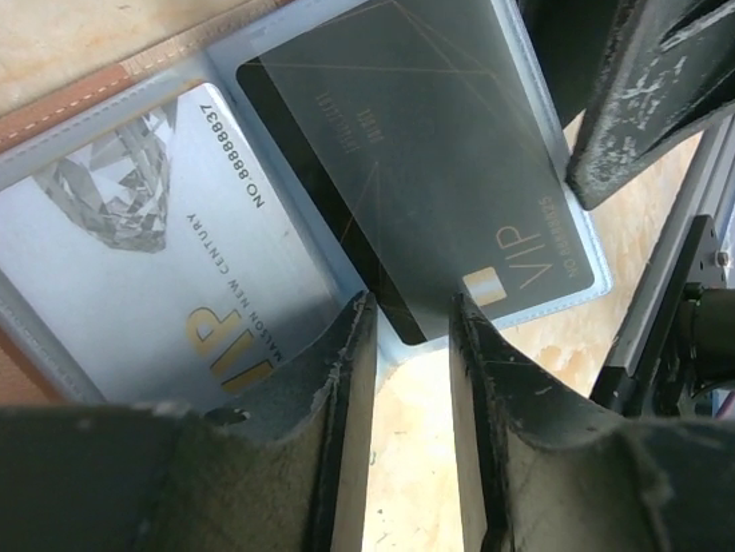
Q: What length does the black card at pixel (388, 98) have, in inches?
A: 3.2
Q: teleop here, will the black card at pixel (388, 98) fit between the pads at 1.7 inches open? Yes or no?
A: no
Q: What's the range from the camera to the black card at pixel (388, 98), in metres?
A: 0.126
